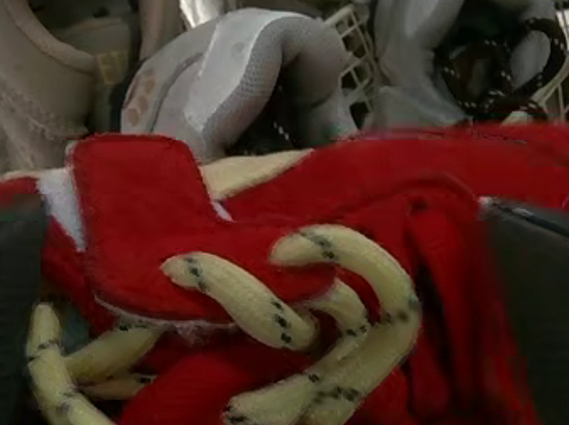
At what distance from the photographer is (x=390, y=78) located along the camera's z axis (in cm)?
22.8

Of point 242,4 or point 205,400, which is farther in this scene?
point 242,4

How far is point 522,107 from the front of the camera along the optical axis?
0.208 m

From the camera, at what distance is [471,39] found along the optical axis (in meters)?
0.213

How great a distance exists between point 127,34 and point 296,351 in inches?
5.47

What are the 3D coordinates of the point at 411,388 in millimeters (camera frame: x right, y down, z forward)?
(18, 25, 98)

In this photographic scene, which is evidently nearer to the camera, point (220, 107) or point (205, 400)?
point (205, 400)

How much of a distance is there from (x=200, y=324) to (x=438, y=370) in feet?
0.117

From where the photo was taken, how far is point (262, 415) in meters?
0.088

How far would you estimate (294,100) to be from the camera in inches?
6.42

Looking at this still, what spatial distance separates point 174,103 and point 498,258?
94 mm

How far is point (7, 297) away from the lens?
0.079 meters

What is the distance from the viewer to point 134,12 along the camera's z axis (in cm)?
20.5

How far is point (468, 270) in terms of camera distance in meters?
0.104

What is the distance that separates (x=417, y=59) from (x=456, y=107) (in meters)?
0.020

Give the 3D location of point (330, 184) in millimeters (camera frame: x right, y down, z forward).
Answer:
(7, -4, 107)

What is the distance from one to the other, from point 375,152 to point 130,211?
0.138ft

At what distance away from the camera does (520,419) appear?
3.96 inches

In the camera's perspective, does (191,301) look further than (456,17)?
No

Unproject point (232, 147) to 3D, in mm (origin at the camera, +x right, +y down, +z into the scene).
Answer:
(-12, -15, 157)

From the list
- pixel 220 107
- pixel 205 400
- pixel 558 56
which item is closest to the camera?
pixel 205 400

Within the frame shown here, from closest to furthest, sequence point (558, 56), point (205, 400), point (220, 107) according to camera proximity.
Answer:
1. point (205, 400)
2. point (220, 107)
3. point (558, 56)

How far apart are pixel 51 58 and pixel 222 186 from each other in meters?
0.094
